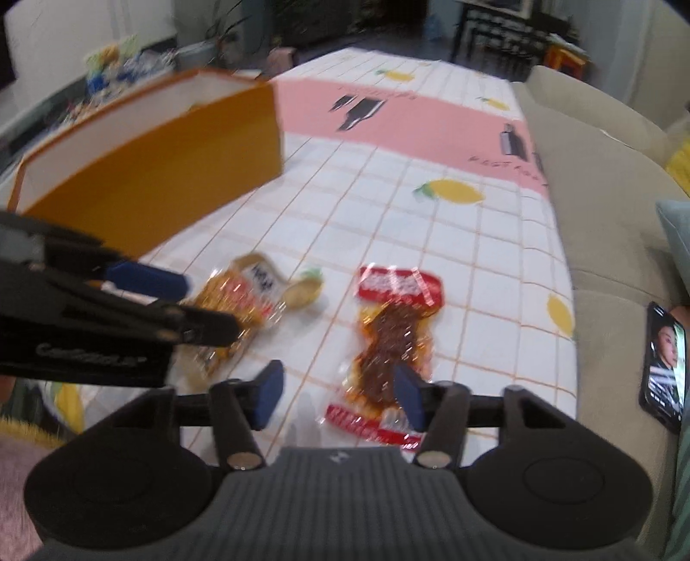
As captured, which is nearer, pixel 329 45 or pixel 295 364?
pixel 295 364

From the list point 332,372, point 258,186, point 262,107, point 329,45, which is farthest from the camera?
point 329,45

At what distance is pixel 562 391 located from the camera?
0.20 metres

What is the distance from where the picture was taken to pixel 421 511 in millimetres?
42

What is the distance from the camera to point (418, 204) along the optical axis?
1.054 feet

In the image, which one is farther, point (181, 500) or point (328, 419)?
point (328, 419)

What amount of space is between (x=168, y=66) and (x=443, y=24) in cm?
386.3

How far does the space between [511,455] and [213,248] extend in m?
0.28

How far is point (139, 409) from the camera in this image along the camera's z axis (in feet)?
0.23

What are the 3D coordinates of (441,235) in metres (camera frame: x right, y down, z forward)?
(0.094, -0.052, 0.292)

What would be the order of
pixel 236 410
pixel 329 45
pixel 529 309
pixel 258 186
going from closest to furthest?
1. pixel 236 410
2. pixel 529 309
3. pixel 258 186
4. pixel 329 45

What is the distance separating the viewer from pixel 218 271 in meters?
0.26

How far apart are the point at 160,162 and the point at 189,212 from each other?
0.07 meters

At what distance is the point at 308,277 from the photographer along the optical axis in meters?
0.25

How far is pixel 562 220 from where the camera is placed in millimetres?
326

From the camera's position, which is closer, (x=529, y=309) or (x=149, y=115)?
(x=529, y=309)

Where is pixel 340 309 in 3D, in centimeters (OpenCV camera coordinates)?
(-0.1, 1.4, 24.2)

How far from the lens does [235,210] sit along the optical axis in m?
0.31

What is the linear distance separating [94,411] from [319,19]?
3571mm

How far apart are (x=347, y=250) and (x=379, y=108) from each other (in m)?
0.35

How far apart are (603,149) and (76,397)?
94.5 cm

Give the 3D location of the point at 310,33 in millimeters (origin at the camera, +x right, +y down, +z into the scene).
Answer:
(-306, -2475, 2366)

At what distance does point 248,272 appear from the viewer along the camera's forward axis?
0.781ft
